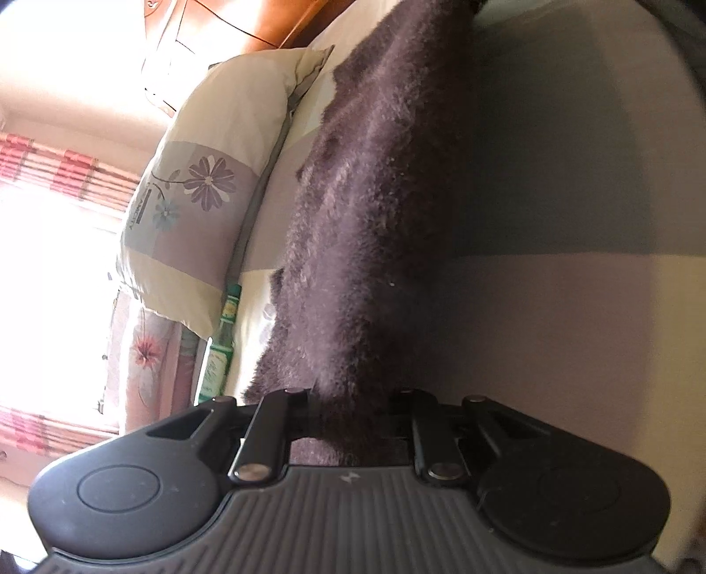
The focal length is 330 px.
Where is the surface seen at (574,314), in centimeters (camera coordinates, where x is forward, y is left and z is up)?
(12.9, -10.7, -0.8)

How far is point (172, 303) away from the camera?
0.578 m

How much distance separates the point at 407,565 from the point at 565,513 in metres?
0.032

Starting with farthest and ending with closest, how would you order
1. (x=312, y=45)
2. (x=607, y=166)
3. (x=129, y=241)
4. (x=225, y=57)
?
(x=225, y=57) → (x=312, y=45) → (x=129, y=241) → (x=607, y=166)

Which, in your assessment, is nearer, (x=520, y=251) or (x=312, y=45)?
(x=520, y=251)

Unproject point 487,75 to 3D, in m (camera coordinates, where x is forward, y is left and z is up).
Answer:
(0.200, -0.110, 0.175)

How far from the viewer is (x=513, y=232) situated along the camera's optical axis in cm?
16.8

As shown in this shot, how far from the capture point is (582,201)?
132 mm

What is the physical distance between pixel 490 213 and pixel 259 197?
513 millimetres

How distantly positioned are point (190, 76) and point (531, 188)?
4.693 ft

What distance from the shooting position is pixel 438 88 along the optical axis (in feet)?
0.360

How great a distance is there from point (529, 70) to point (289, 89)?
55.7cm

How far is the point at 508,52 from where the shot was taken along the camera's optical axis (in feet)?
0.599

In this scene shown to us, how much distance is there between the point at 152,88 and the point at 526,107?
1.740m

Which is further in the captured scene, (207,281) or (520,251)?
(207,281)

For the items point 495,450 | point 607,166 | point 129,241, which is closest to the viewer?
point 495,450

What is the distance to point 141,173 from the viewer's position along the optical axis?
1.920 m

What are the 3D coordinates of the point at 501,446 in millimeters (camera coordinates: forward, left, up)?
(67, -37, -35)

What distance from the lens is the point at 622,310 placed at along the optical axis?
0.360ft

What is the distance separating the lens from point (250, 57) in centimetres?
57.0

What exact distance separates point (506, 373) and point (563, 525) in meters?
0.122

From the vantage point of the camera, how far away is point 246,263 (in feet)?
1.899
